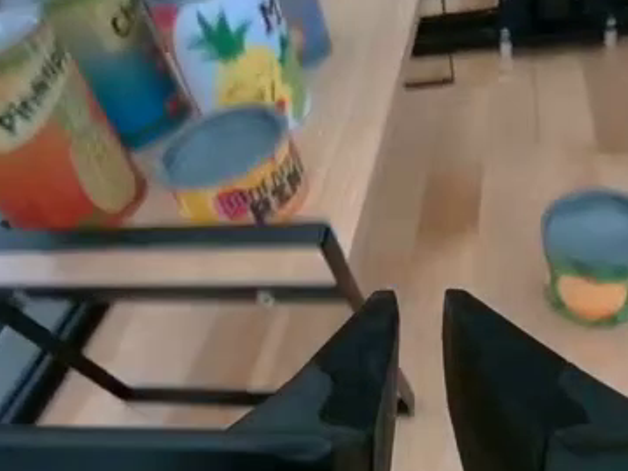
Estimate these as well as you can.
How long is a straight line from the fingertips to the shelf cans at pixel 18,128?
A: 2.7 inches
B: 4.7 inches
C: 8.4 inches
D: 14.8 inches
C

